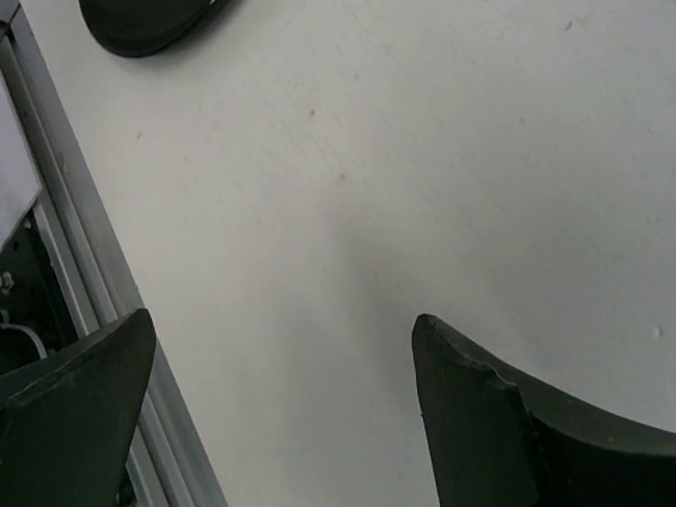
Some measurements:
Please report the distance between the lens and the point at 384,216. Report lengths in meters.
0.217 m
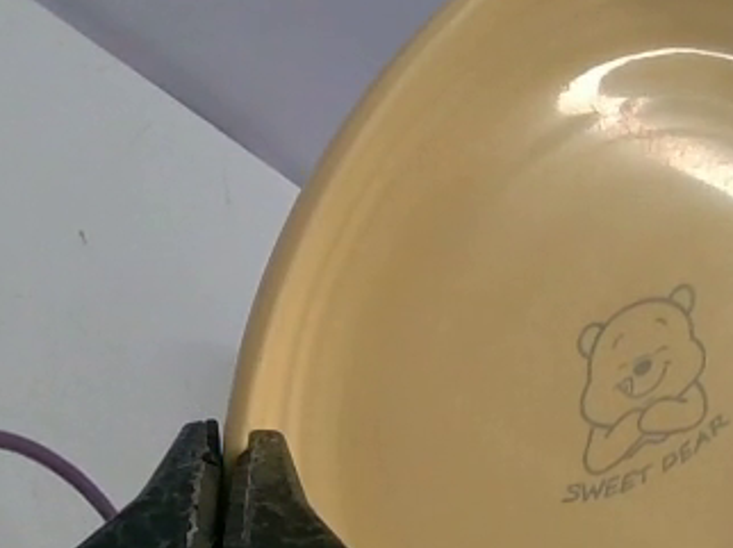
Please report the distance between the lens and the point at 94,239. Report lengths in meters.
0.584 m
